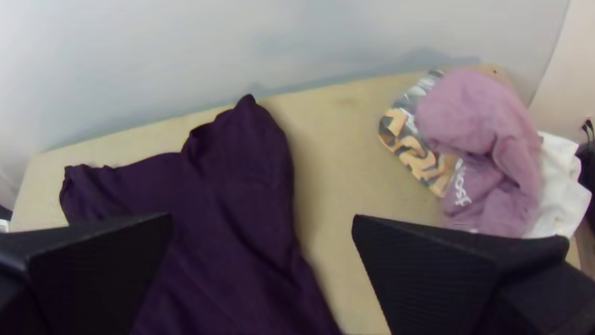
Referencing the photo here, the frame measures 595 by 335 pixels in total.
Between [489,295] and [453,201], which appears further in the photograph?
[453,201]

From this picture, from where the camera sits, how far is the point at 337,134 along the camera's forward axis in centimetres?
42.4

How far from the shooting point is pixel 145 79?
47.7 centimetres

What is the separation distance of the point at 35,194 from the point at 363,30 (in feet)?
2.79

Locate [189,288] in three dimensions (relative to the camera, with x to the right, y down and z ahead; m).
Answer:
(-0.134, 0.158, 0.334)

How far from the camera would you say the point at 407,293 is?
0.241ft

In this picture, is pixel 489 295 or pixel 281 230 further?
pixel 281 230

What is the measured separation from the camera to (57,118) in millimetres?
513

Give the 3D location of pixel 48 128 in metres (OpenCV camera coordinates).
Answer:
(-0.627, -0.090, 0.531)

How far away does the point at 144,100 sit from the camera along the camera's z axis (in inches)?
20.38

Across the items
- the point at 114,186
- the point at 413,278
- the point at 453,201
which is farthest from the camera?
the point at 114,186

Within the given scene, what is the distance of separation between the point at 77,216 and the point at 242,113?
37.5cm

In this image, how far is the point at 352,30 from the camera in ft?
1.45

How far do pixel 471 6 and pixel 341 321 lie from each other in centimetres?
54.1

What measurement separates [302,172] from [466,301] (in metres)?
0.36

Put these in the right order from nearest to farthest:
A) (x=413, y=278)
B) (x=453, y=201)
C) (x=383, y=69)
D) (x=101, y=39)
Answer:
(x=413, y=278) → (x=453, y=201) → (x=101, y=39) → (x=383, y=69)

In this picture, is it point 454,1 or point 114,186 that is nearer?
point 454,1

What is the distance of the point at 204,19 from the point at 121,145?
1.033 ft

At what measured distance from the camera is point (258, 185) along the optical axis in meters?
0.37

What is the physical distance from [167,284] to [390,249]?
0.35 meters

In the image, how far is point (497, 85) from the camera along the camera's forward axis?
0.882ft

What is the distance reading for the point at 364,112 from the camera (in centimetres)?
43.1

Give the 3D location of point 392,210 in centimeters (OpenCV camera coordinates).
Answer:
(12.1, 5.5, 35.2)
